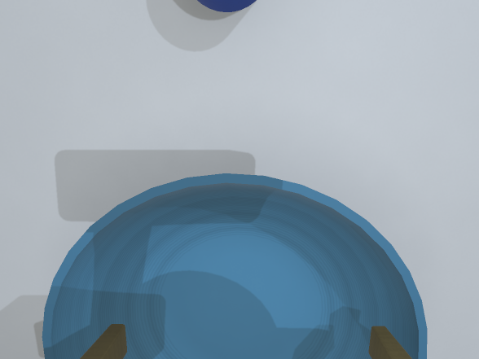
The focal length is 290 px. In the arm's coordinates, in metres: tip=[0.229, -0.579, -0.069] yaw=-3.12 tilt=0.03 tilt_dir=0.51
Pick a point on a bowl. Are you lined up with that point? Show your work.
Bowl: pixel (234, 290)
Going straight down, the gripper lands at: (251, 298)
Gap right in the picture: about -0.008 m
Gap up in the picture: about 0.004 m
Picture right, in the arm's axes = (cos(yaw), sin(yaw)) = (cos(-3.12), sin(-3.12)) = (-1.000, -0.022)
Picture up, in the arm's axes = (-sin(yaw), cos(yaw)) = (0.022, -1.000)
Move = gap right * picture right + gap up * picture up = -0.008 * (-1.000, -0.022) + 0.004 * (0.022, -1.000) = (0.008, -0.004) m
Target = tip + move = (0.229, -0.579) + (0.008, -0.004) = (0.237, -0.583) m
Length of the move = sqrt(0.008^2 + (-0.004)^2) = 0.009 m
Lined up (within 0.02 m)? 0.009 < 0.02, so yes
